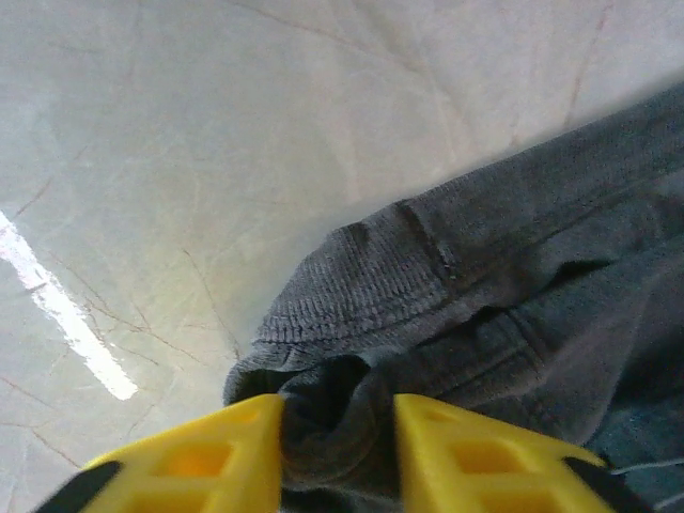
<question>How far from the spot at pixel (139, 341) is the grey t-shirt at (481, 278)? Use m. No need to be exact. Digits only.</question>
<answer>0.08</answer>
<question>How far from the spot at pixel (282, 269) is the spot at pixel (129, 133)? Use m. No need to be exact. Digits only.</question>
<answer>0.04</answer>
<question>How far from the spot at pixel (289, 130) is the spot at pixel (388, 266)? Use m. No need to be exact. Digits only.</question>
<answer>0.03</answer>
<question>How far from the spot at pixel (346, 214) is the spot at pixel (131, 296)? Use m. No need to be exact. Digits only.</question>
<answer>0.05</answer>
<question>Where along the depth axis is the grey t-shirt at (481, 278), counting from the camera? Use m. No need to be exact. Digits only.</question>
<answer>0.09</answer>
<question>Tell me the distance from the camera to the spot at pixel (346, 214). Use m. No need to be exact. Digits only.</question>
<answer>0.10</answer>
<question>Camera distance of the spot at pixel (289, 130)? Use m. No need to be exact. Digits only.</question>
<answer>0.08</answer>
